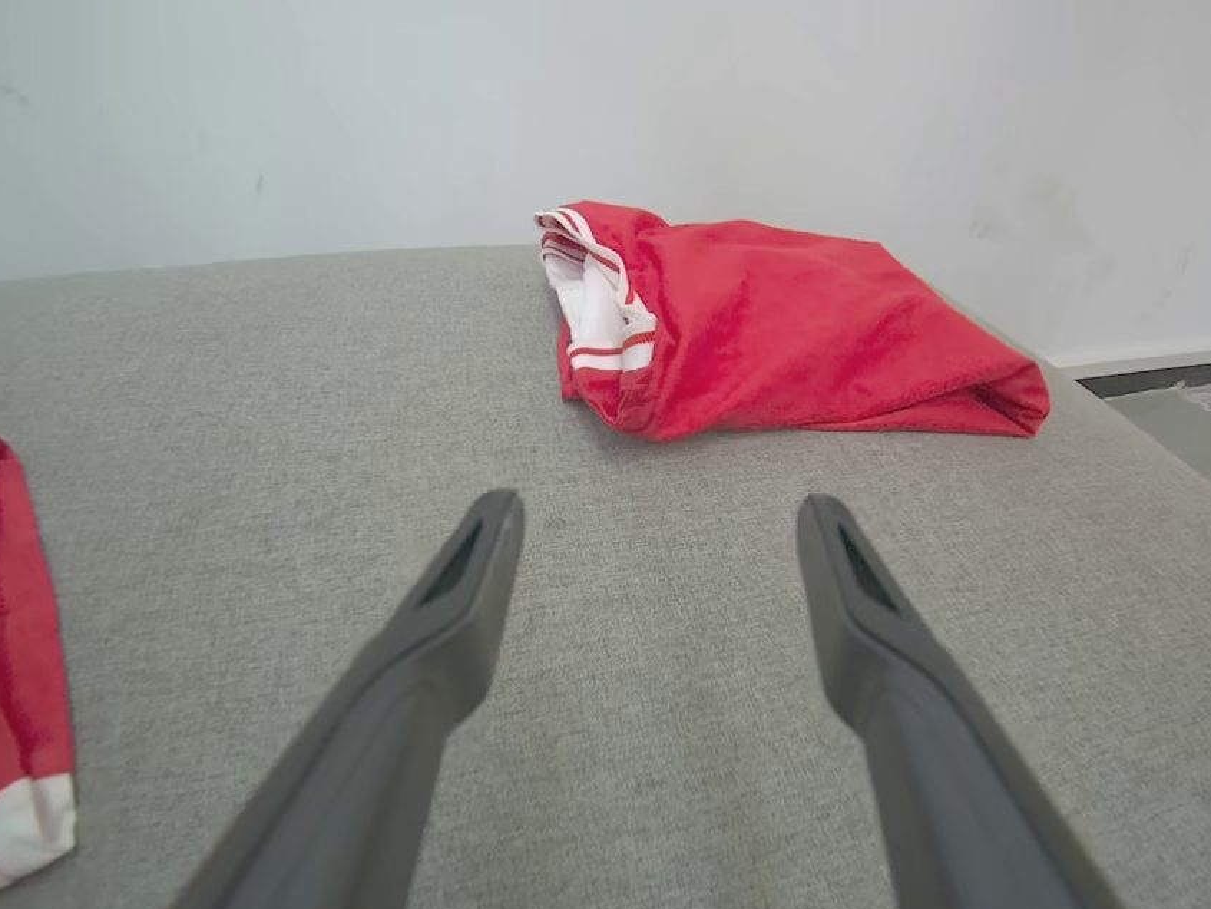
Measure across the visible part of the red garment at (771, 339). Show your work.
Physical span ≈ 20.5 cm
Edge pixels: (563, 313), (1041, 373)
Span in the image = √((1041 − 563)² + (373 − 313)²) = 482 px
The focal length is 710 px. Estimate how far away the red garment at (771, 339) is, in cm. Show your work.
Depth = focal length × physical span ÷ span in the image = 710 × 20.5 ÷ 482 = 30.2 cm
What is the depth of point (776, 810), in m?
0.169
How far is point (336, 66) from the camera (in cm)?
55.2
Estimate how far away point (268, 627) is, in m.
0.197
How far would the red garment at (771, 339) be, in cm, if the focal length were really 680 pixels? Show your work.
Depth = focal length × physical span ÷ span in the image = 680 × 20.5 ÷ 482 = 28.9 cm
